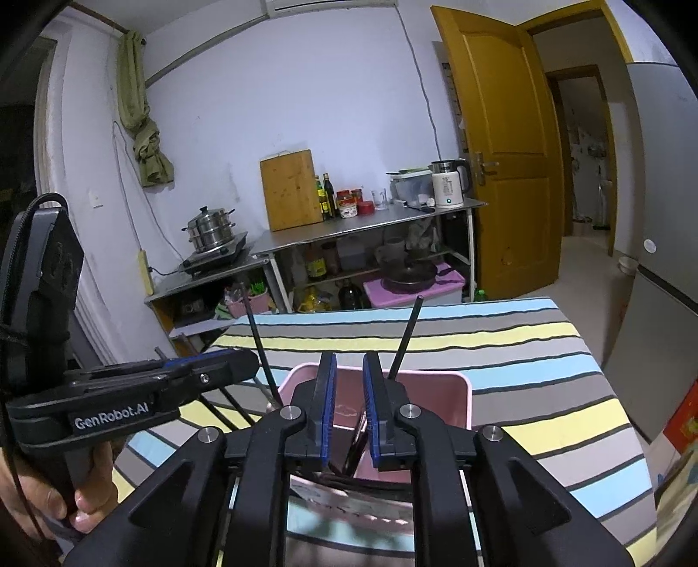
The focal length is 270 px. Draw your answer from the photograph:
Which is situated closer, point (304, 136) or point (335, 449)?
point (335, 449)

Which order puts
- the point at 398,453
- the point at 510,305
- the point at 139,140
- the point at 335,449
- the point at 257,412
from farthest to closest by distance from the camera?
1. the point at 139,140
2. the point at 510,305
3. the point at 257,412
4. the point at 335,449
5. the point at 398,453

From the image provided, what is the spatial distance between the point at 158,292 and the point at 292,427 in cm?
144.9

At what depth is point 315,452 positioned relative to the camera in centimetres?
6.6

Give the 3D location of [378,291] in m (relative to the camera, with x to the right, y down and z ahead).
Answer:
(0.170, -0.007, 1.459)

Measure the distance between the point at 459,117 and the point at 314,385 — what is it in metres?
1.885

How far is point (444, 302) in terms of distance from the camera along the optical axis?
4.531ft

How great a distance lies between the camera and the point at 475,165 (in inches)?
47.57

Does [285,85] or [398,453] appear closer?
[398,453]

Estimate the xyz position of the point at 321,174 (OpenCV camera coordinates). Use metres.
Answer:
(-0.150, -0.696, 1.467)

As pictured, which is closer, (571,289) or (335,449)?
(335,449)

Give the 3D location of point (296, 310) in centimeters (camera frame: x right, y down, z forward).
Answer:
(-28.9, 10.0, 151.1)

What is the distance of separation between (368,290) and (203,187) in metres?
1.186

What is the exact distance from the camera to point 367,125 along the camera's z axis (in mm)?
1375

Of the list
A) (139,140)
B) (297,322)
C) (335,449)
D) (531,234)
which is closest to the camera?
(335,449)

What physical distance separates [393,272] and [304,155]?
832 millimetres

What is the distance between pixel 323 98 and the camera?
1279mm

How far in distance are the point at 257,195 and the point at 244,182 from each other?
11.7cm

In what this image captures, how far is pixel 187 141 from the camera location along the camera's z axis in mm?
1249

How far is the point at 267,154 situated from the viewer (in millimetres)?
1382

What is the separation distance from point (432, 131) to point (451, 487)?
1.816m

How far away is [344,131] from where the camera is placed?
54.30 inches

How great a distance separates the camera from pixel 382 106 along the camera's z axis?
1.329 meters
